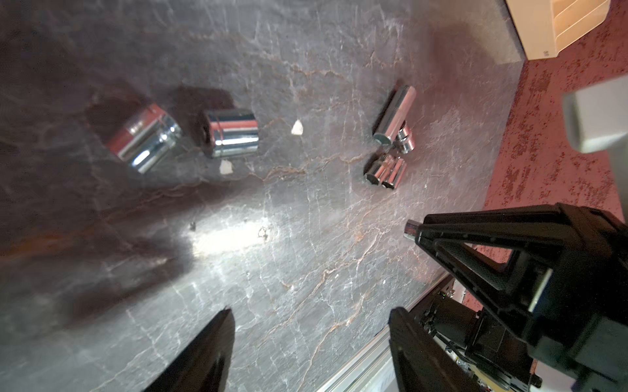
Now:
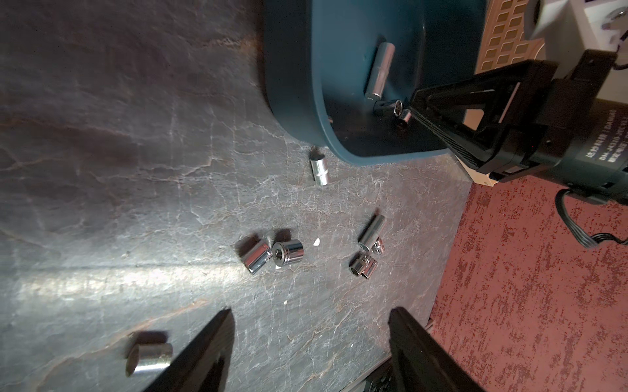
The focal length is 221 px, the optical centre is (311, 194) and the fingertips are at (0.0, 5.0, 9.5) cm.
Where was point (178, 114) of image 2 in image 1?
out of view
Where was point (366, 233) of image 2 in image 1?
[384, 117]
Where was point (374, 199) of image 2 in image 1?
[390, 59]
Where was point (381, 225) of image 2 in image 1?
[404, 100]
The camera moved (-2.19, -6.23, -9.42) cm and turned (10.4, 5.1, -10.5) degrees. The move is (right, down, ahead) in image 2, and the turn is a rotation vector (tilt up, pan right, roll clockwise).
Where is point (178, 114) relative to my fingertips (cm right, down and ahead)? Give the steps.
Same point in image 1: out of view, so can't triangulate
Depth ≈ 12.4 cm
Right of the camera ≈ -7.5 cm
Down from the camera ≈ -4.2 cm
Offset = (right, down, depth) - fingertips = (-7.5, -4.2, 12.4) - (0.0, 5.0, 9.5) = (-7.5, -9.2, 2.9) cm
Between the fingers? no
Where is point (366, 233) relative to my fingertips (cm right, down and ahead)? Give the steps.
Same point in image 1: (384, 117)
Lens distortion: small, but non-square pixels can throw off triangulation
Depth ≈ 28.7 cm
Right of the camera ≈ 7.2 cm
Down from the camera ≈ 4.7 cm
Offset = (right, down, depth) - fingertips = (7.2, 4.7, 28.7) - (0.0, 5.0, 9.5) = (7.2, -0.3, 19.2) cm
Between the fingers? no
